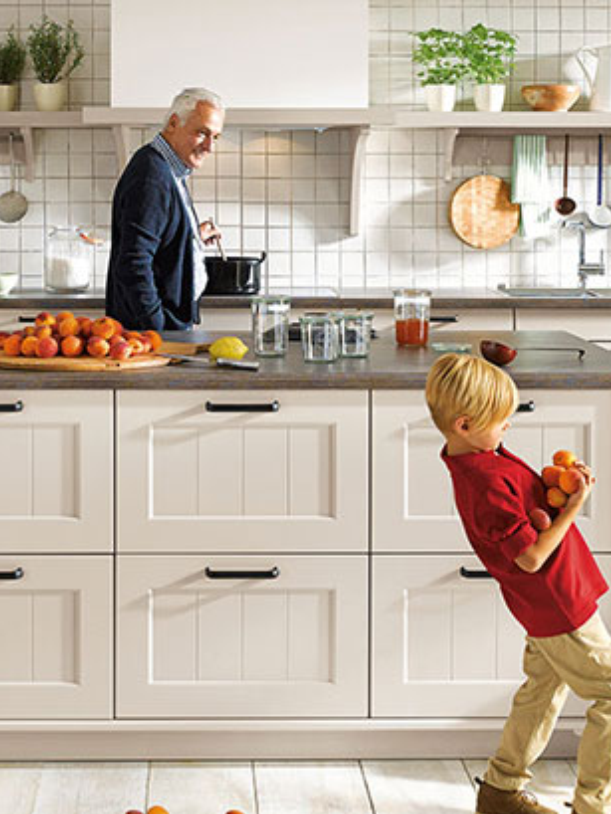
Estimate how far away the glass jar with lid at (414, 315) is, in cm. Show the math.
Opposite edges: (411, 289), (411, 348)
Real span: about 13.8 cm
Span in pixels = 348 - 289 = 59 px
Focal length: about 1610 px
Distance = focal length * real span / span in pixels = 1610 * 13.8 / 59 = 376.6 cm
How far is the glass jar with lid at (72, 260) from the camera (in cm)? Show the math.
Opposite edges: (72, 226), (72, 292)
Real span: about 24.0 cm
Span in pixels = 292 - 226 = 66 px
Distance = focal length * real span / span in pixels = 1610 * 24.0 / 66 = 585.5 cm
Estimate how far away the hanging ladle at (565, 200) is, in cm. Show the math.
Opposite edges: (565, 135), (565, 217)
Real span: about 31.5 cm
Span in pixels = 217 - 135 = 82 px
Distance = focal length * real span / span in pixels = 1610 * 31.5 / 82 = 618.5 cm
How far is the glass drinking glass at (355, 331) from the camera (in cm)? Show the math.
Opposite edges: (355, 311), (355, 358)
Real span: about 10.3 cm
Span in pixels = 358 - 311 = 47 px
Distance = focal length * real span / span in pixels = 1610 * 10.3 / 47 = 352.8 cm
